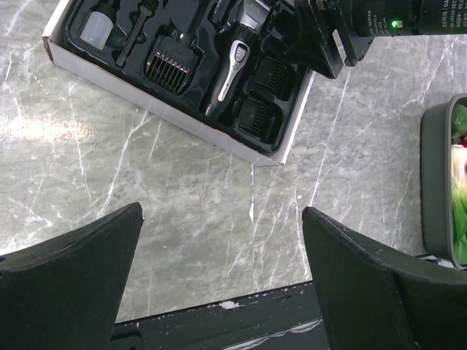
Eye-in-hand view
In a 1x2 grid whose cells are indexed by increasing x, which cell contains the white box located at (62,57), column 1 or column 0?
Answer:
Column 0
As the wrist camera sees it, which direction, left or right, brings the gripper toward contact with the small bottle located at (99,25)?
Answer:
Left
